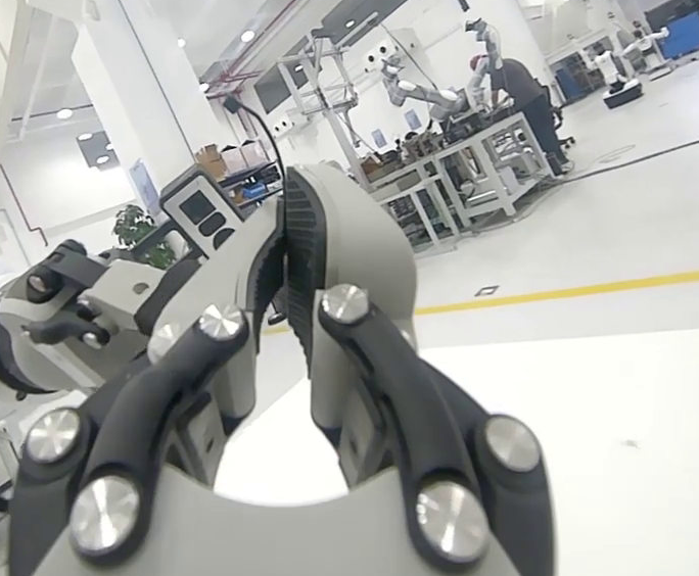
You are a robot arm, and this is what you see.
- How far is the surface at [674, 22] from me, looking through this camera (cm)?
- roughly 563.9 cm
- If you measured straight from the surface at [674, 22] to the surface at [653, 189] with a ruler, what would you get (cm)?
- roughly 397.1 cm
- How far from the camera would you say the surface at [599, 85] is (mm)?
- roughly 6032 mm
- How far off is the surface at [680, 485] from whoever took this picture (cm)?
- roughly 38.6 cm
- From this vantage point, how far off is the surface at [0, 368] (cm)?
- roughly 21.4 cm
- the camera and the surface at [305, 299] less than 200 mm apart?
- yes
